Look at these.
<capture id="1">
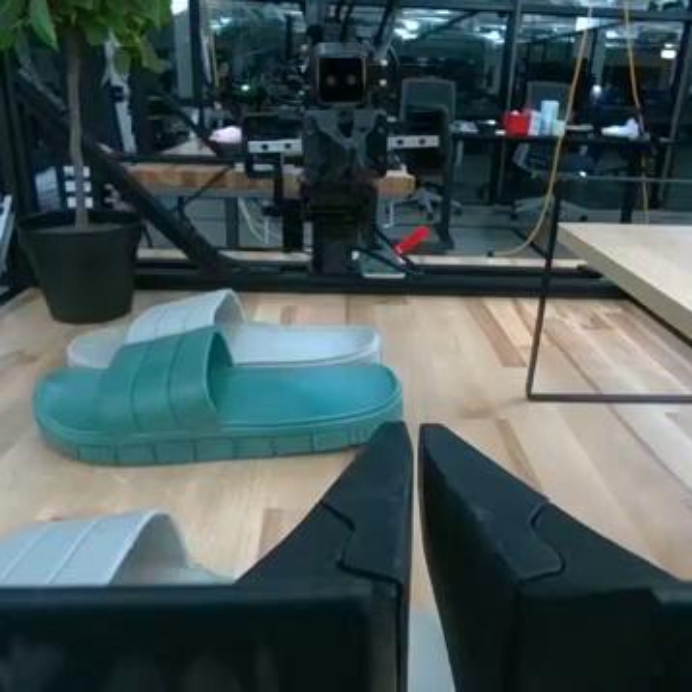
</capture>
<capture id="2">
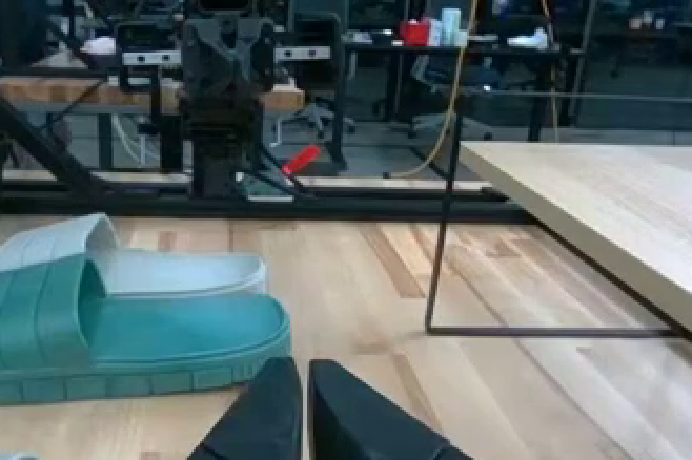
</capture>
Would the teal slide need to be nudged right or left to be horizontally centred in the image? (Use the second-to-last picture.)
Right.
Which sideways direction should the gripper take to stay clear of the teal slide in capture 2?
Right.
